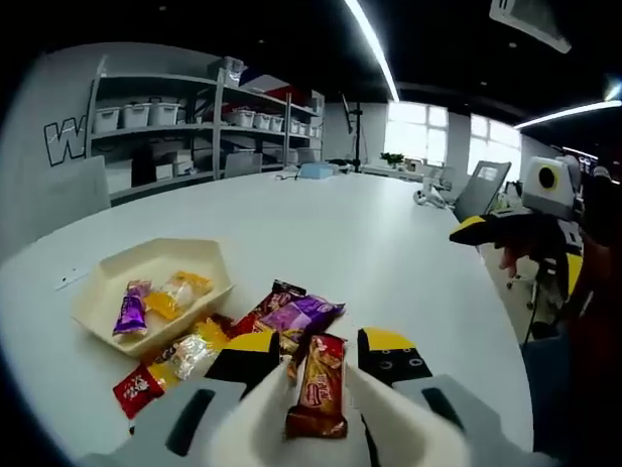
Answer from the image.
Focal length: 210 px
Say how far the large white round table at column 372, row 236 is from the surface at column 445, row 139. Use mm. A rough figure will do. -> Approximately 5594 millimetres
closer one? the brown-red snack packet at column 318, row 385 / the large white round table at column 372, row 236 -> The brown-red snack packet
Which is nearer to us in this shot, the surface at column 252, row 328 or the surface at column 183, row 348? -> The surface at column 183, row 348
Is the surface at column 445, row 139 nearer the camera than the surface at column 256, row 343, or is it the reverse? -> The surface at column 256, row 343
Please give distance of the brown-red snack packet at column 318, row 385 from the surface at column 472, row 280. Use mm. A rough figure will do. -> Approximately 269 millimetres
